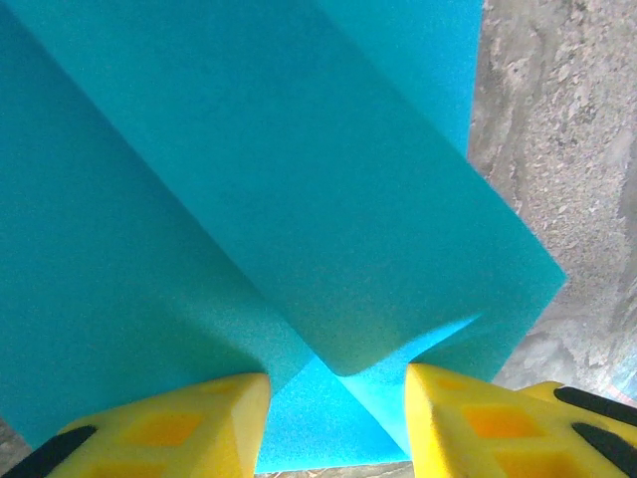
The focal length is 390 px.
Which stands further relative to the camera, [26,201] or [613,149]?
[613,149]

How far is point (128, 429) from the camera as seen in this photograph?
0.207 feet

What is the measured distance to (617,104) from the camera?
0.367 feet

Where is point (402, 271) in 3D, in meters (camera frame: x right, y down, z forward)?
(0.017, 0.007, 0.082)

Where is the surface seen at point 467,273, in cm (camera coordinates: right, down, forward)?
(3.3, 0.8, 8.9)

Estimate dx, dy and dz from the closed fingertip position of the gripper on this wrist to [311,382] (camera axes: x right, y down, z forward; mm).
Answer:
(-4, 0, 3)

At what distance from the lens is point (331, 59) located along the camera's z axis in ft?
0.201

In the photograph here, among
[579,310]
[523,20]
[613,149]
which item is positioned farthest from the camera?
[579,310]

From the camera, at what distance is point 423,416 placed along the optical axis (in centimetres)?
7.6

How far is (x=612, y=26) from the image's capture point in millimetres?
95

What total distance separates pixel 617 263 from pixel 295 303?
16.0 cm

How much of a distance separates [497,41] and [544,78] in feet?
0.068

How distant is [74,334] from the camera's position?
0.064m

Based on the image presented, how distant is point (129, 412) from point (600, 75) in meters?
0.134

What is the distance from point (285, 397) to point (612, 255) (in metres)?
0.149

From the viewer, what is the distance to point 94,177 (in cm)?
5.6

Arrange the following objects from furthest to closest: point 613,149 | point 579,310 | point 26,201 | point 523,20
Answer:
1. point 579,310
2. point 613,149
3. point 523,20
4. point 26,201

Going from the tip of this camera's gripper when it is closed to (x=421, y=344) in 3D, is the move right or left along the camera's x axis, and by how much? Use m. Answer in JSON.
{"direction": "right", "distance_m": 0.022}

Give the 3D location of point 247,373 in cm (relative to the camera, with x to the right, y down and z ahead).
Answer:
(-1.7, 2.9, 8.5)

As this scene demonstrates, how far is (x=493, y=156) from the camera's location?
9.5 centimetres

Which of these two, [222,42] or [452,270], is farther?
[452,270]

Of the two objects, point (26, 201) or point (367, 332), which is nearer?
point (26, 201)

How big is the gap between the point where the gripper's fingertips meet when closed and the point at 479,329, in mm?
40

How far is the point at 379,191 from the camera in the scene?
7.3 cm

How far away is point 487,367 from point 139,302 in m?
0.091

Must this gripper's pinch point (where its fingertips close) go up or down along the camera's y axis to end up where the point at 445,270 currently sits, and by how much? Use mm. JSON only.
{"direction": "up", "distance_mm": 28}

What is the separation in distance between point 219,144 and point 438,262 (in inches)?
2.02
